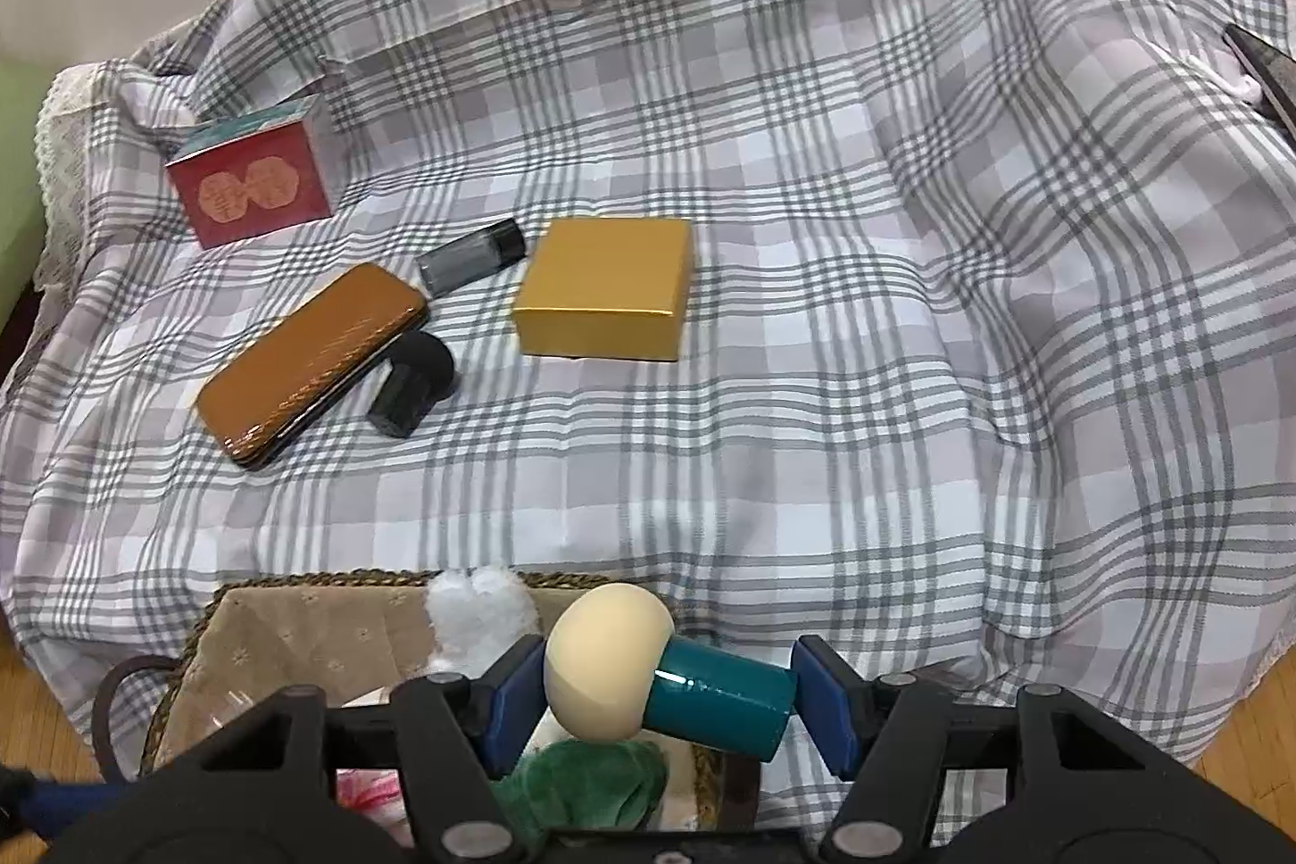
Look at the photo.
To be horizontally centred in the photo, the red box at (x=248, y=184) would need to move right.
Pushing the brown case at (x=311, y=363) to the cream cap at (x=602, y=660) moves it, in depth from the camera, closer
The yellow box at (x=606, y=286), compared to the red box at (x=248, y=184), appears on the right side in the image.
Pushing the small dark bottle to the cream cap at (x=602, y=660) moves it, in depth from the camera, closer
